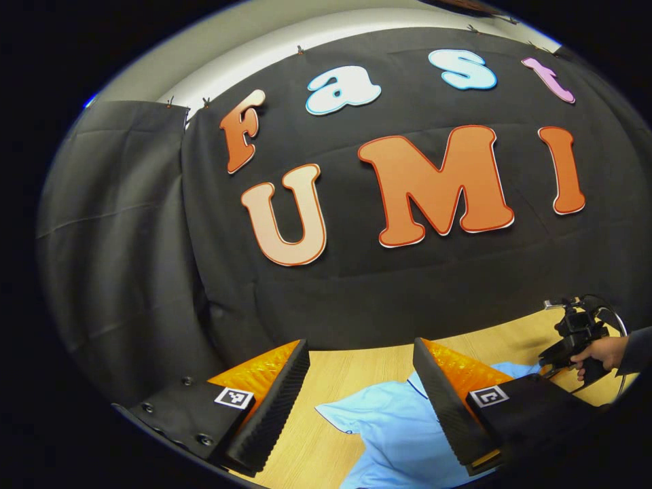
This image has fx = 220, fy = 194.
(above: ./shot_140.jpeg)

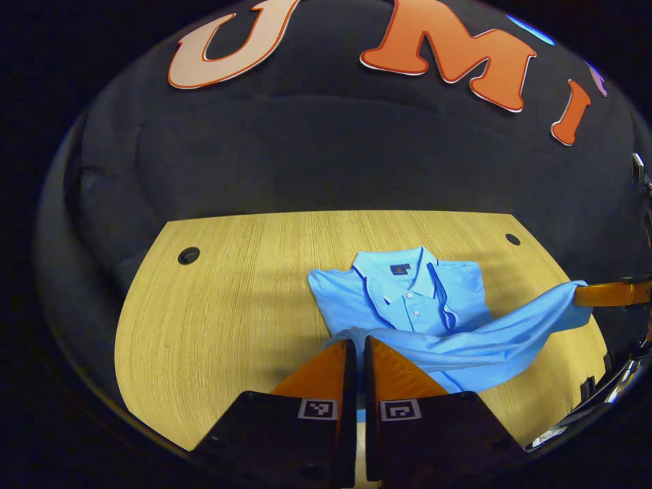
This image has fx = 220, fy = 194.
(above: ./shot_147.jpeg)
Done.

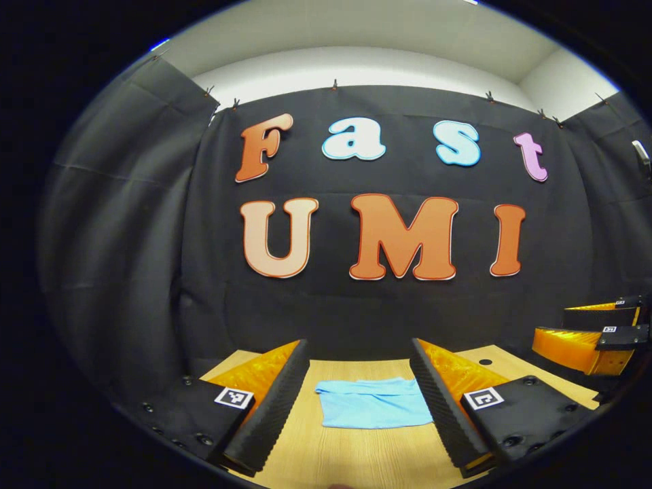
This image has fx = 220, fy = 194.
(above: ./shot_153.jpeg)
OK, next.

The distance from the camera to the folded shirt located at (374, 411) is 39cm.
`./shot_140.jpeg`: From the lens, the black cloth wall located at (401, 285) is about 57cm away.
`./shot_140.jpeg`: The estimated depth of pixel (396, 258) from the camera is 55cm.
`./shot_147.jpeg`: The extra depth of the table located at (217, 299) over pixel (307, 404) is 27cm.
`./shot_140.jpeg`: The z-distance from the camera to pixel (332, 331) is 69cm.
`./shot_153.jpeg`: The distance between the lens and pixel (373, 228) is 71cm.
